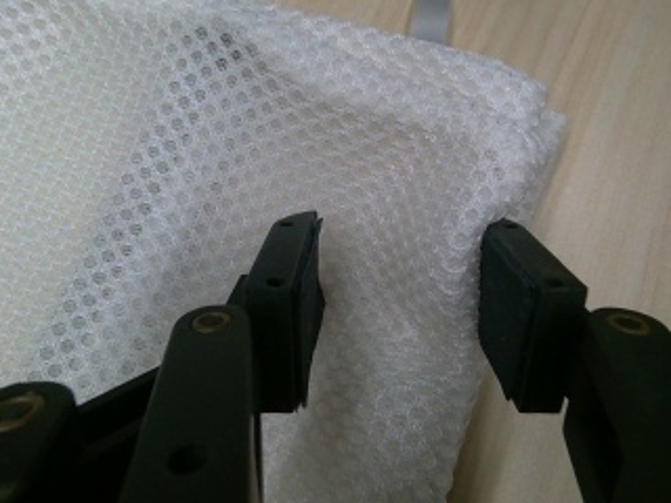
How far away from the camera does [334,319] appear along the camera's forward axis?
97 millimetres

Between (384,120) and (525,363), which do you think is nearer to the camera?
(525,363)

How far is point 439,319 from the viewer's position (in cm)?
9.0

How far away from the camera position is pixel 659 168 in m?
0.117

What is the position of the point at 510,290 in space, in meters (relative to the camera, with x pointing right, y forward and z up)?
(0.029, 0.074, -0.006)

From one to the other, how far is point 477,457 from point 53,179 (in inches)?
5.16

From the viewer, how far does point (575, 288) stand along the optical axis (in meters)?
0.067

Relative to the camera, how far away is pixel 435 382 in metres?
0.089

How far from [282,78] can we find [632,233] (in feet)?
0.317

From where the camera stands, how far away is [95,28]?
133 mm

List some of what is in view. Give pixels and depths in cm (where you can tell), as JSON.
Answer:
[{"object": "bench", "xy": [642, 126], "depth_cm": 12.0}, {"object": "folded white mesh cloth", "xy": [126, 158]}]

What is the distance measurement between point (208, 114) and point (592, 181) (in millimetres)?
99

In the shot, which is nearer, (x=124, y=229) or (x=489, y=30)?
(x=124, y=229)

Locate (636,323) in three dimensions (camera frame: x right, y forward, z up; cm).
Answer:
(4.6, 6.6, -1.1)

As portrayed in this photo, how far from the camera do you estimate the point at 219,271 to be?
0.102 meters

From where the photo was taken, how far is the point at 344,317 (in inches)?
3.81

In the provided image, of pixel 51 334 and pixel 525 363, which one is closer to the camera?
pixel 525 363
